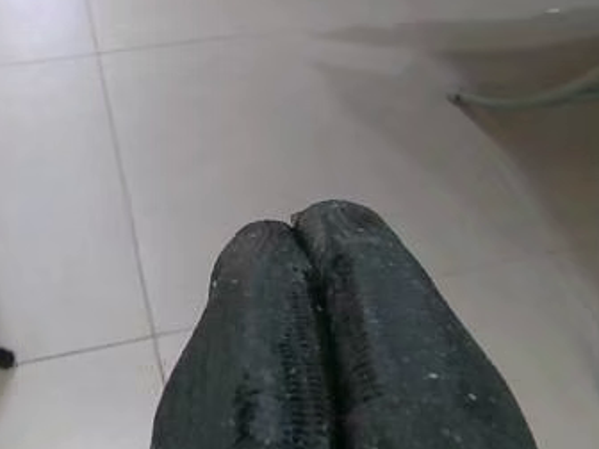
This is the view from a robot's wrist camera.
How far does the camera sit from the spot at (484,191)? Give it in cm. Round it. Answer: approximately 115 centimetres
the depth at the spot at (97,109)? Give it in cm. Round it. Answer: approximately 118 centimetres
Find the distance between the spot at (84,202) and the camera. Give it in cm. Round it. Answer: approximately 107 centimetres
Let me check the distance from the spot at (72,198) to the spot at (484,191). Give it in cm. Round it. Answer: approximately 63 centimetres
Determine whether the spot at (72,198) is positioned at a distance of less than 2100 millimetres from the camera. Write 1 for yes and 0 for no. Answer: 1
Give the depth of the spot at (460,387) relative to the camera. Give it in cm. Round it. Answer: approximately 7 centimetres
